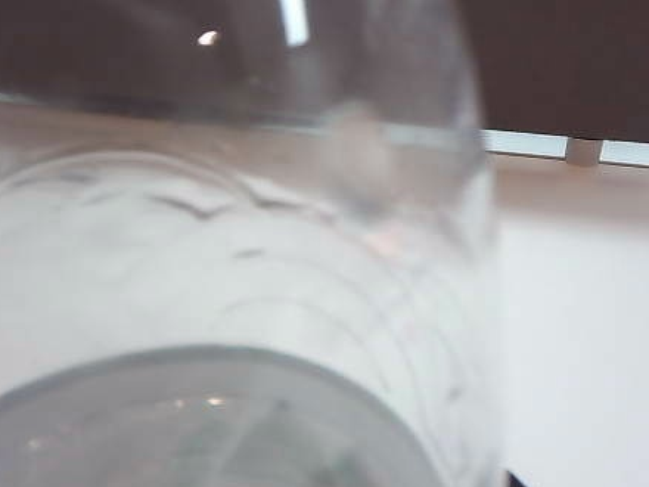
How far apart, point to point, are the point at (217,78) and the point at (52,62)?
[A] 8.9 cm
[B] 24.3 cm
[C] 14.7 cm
C
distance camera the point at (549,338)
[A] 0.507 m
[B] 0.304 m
B
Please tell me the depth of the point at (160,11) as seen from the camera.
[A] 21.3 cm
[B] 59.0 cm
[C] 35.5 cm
B
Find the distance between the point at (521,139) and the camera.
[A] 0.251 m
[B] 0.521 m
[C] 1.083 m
B
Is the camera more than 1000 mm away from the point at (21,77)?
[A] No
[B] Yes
A
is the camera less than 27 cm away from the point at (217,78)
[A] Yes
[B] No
B
